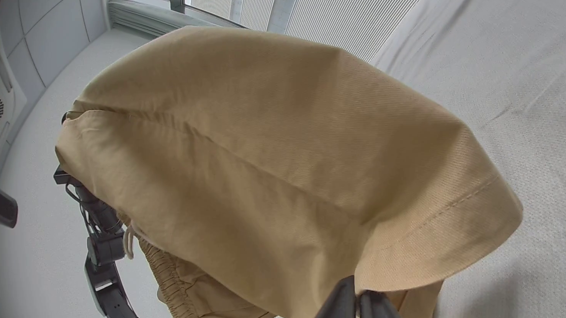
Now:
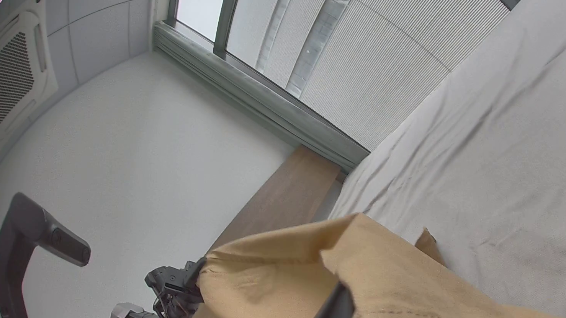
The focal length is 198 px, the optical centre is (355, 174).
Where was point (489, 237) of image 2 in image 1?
[509, 101]
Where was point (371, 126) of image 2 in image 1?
hidden
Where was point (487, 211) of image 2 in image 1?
[497, 71]
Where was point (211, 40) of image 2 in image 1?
out of view
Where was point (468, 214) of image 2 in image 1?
[469, 85]
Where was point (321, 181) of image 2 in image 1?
hidden
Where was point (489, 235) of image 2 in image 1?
[509, 98]
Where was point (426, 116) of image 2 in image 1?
[409, 24]
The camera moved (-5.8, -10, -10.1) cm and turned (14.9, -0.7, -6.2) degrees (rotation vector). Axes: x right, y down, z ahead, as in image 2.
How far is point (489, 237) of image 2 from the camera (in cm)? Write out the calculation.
In image 1: (509, 101)
Lens distortion: too large to triangulate
Depth ~ 24.2 cm
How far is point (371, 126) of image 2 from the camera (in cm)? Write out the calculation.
In image 1: hidden, so can't triangulate
Depth ~ 146.8 cm
